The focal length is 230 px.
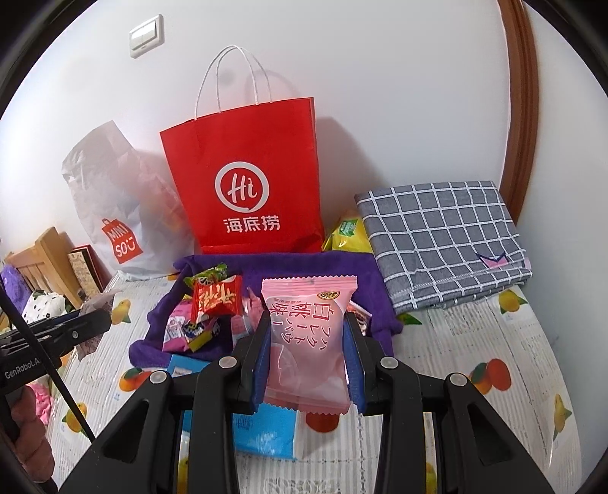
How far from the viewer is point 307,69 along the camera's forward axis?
0.313 metres

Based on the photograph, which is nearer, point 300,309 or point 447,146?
point 300,309

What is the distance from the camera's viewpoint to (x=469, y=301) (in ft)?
1.029

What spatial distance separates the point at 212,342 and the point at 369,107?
18.17 inches

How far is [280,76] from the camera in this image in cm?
32.2

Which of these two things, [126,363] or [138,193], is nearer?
[126,363]

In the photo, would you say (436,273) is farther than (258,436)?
Yes

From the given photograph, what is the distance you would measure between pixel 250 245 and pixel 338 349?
31.6 centimetres

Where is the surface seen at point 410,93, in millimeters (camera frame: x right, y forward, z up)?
(191, 329, 310)

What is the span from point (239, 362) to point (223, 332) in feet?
0.784

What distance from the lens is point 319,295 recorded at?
0.122 metres

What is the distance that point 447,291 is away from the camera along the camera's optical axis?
0.294 metres

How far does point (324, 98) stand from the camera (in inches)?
13.75

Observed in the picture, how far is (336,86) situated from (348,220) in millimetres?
252

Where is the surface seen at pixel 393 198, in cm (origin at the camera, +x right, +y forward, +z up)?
(15.3, 39.8, 10.9)

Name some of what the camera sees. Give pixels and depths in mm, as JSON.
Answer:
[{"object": "yellow packet", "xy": [348, 230], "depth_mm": 397}, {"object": "folded grey checked cloth", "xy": [440, 243], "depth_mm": 360}, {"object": "pink peach packet", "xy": [307, 342], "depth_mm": 108}, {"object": "blue packet", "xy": [265, 433], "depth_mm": 159}]

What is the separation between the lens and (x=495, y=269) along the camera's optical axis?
315 millimetres

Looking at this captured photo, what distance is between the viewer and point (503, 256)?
1.096ft
